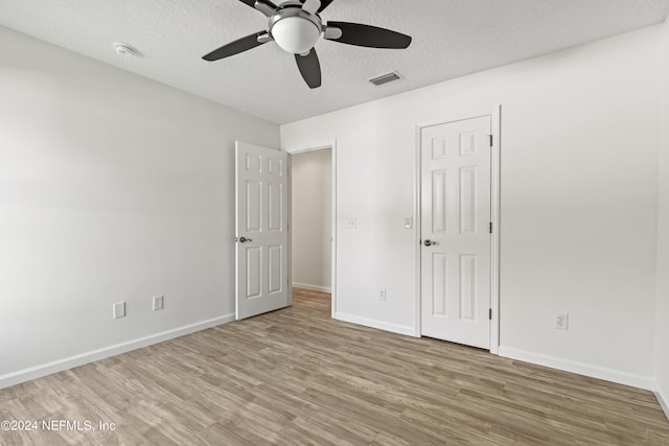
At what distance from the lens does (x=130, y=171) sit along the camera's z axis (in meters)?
2.83

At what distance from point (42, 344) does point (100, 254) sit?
753mm

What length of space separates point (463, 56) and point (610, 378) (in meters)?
2.71

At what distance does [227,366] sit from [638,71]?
3805 mm

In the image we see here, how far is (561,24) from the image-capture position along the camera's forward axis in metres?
2.11

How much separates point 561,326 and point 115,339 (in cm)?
377

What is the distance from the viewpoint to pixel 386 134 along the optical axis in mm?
3375

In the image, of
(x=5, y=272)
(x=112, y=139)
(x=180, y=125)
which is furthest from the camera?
(x=180, y=125)

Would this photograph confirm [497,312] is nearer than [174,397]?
No

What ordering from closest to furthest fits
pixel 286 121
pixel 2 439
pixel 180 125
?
pixel 2 439 < pixel 180 125 < pixel 286 121

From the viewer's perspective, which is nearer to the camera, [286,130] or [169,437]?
[169,437]

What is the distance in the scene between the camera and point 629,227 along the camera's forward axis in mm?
2197

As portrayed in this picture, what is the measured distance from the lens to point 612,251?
226 cm

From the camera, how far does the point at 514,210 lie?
263cm

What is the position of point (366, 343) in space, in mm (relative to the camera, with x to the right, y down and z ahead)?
(312, 1176, 3002)

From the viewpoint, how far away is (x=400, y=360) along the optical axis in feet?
8.57

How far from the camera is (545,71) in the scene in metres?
2.50

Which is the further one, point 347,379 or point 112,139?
point 112,139

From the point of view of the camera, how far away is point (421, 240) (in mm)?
3143

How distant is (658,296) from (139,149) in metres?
4.29

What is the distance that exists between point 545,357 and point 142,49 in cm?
407

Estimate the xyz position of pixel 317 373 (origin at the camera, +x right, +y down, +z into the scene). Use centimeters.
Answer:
(-13, 117, 238)

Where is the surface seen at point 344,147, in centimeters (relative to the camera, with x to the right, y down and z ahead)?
(12, -91, 371)
